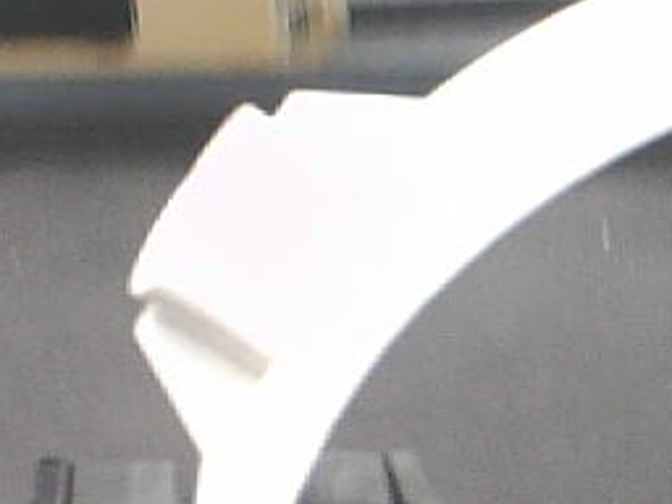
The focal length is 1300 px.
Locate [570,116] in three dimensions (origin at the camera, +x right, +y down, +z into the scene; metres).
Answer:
(0.017, -0.010, 0.094)

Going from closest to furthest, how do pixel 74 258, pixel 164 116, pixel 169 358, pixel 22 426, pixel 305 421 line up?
pixel 305 421
pixel 169 358
pixel 22 426
pixel 74 258
pixel 164 116

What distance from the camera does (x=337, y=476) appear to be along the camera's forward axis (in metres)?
0.105

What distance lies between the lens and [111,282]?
84.3 centimetres

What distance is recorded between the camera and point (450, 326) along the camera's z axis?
759 millimetres

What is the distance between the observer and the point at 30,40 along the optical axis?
3.306ft

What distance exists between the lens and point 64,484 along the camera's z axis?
101mm

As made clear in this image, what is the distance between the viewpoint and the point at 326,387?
0.093m

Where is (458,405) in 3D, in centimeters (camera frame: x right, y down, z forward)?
(6.3, 8.1, 69.4)

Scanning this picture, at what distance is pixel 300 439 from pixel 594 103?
0.104 ft

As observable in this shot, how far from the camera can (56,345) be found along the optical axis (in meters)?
0.785

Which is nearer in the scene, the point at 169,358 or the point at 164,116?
the point at 169,358

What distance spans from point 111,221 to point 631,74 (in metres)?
0.850

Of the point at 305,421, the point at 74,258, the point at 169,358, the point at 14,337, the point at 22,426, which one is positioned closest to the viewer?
the point at 305,421

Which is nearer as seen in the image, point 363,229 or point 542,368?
point 363,229

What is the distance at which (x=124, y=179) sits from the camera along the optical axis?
98.3cm

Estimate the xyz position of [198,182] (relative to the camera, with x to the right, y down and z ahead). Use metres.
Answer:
(-0.013, -0.007, 0.124)

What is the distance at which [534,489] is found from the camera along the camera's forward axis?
631mm

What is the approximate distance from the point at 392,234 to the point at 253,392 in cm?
1.6

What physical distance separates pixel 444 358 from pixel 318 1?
0.429 meters

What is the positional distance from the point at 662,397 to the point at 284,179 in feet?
1.963

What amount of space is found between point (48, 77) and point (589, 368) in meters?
0.491

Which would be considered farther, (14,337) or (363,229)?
(14,337)
